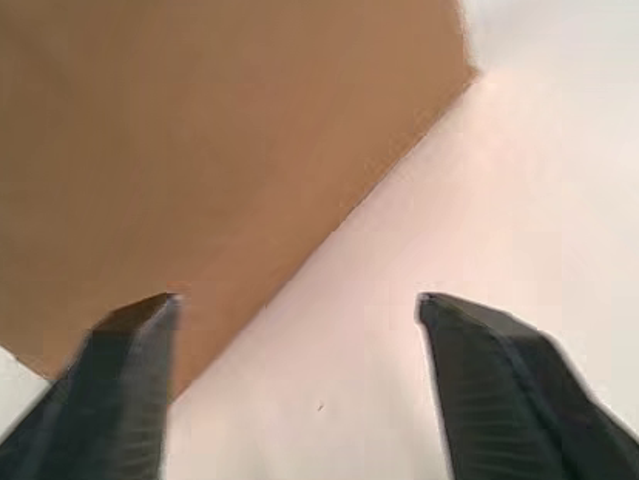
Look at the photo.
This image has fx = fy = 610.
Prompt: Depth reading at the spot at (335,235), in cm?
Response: 23.6

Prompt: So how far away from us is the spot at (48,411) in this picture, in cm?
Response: 6.5

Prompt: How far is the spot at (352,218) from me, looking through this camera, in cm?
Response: 23.8

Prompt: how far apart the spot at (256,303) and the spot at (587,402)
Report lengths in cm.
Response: 16.3

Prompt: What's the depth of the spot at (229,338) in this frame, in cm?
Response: 22.3

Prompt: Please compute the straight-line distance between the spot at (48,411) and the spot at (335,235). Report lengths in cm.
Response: 17.6

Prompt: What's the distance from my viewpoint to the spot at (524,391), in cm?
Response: 7.0

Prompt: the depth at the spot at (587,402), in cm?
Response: 7.0

